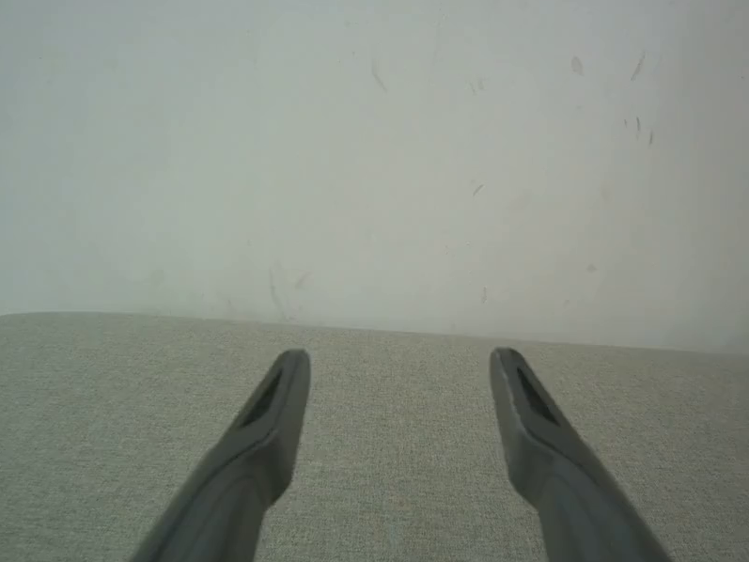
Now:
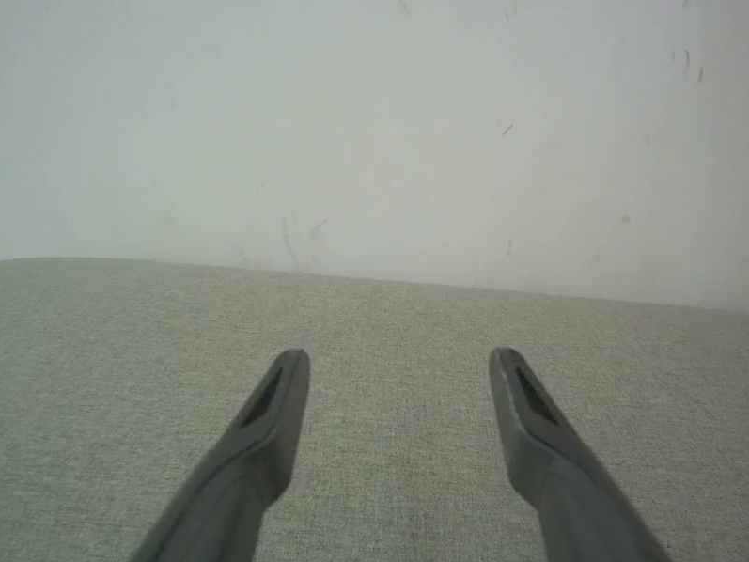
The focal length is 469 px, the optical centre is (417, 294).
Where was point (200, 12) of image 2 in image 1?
[193, 86]
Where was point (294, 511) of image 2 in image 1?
[275, 557]
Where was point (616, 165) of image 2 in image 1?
[580, 219]
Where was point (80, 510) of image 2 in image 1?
[78, 560]
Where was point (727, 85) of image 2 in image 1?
[677, 145]
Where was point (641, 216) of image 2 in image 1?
[606, 264]
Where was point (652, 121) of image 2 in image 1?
[611, 179]
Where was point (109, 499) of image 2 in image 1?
[104, 549]
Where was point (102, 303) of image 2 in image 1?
[96, 359]
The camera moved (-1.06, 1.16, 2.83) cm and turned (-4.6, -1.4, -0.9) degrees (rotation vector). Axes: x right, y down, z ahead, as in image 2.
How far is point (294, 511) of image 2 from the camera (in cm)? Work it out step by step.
In image 1: (275, 557)
Lens distortion: small
Without the rotation = (275, 557) rotated by (4.6, 1.4, 0.9) degrees = (289, 506)
Disparity in x = 289 − 294 = -5 px, too small to triangulate
Depth by eye ≈ 19.7 cm
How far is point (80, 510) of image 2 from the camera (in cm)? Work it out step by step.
In image 1: (78, 560)
Lens distortion: too large to triangulate
Depth by eye ≈ 19.1 cm
